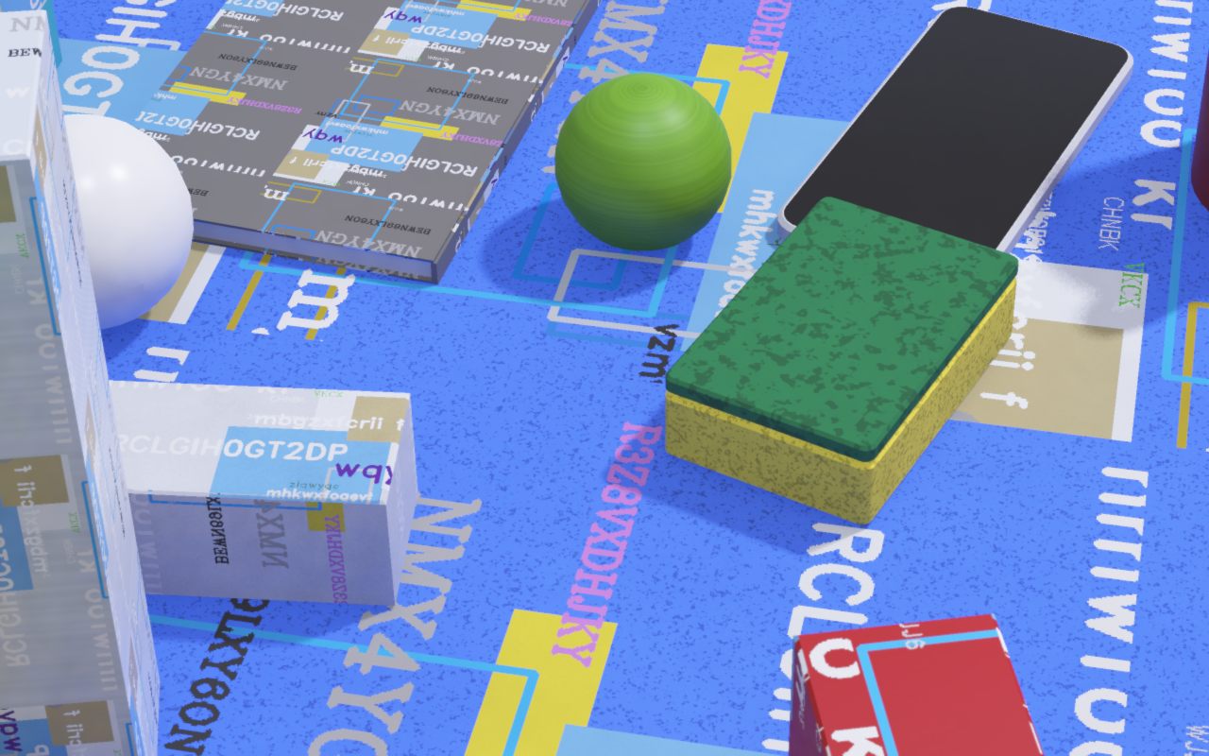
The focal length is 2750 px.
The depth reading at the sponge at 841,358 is 796 millimeters.
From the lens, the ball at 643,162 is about 850 millimeters away.
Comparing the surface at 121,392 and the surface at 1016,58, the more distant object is the surface at 1016,58.
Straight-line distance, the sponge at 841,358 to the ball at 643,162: 99 millimeters.
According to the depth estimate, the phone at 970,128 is 926 millimeters from the camera.
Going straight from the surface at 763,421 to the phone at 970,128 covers 191 millimeters.
